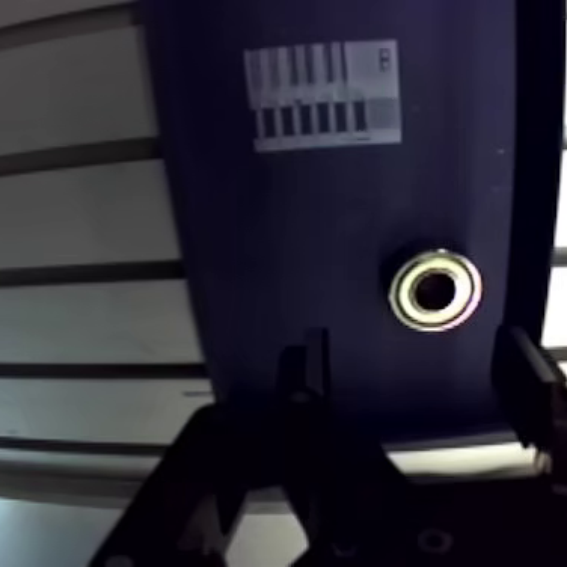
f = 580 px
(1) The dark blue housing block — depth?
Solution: Around 208 millimetres
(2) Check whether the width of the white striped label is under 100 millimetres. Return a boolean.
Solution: True
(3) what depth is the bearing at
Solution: Around 217 millimetres
